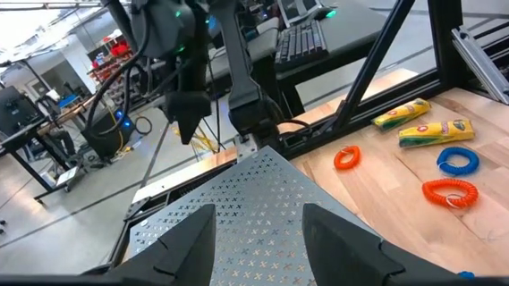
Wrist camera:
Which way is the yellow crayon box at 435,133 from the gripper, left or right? It's right for the yellow crayon box at 435,133.
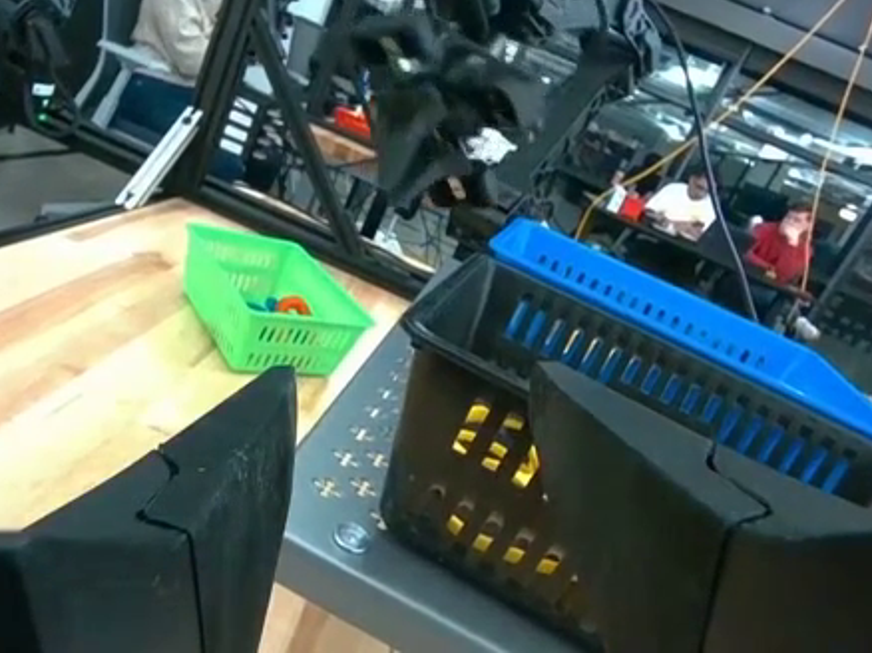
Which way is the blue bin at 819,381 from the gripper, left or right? It's right for the blue bin at 819,381.
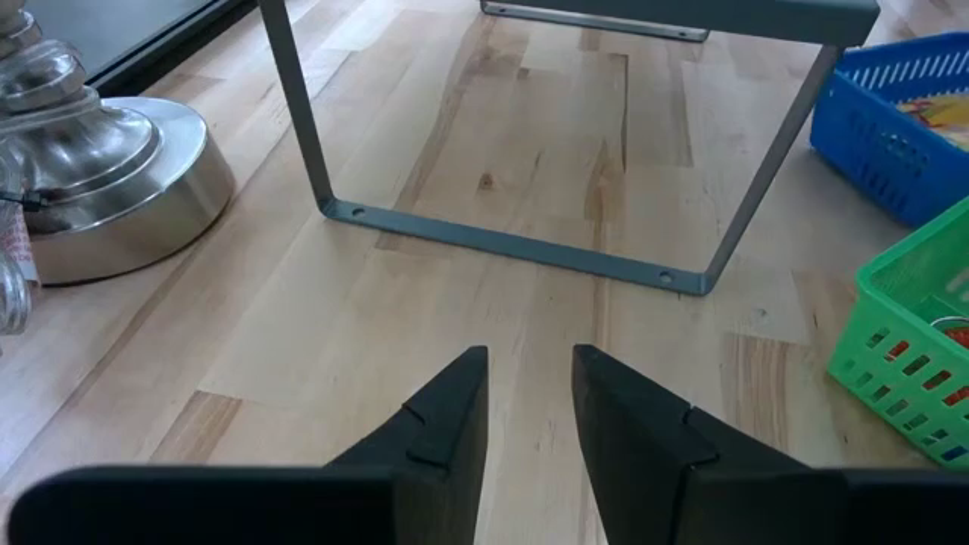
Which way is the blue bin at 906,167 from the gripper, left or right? It's right for the blue bin at 906,167.
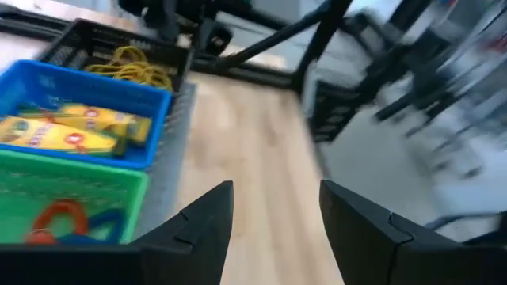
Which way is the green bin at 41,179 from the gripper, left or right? It's left for the green bin at 41,179.
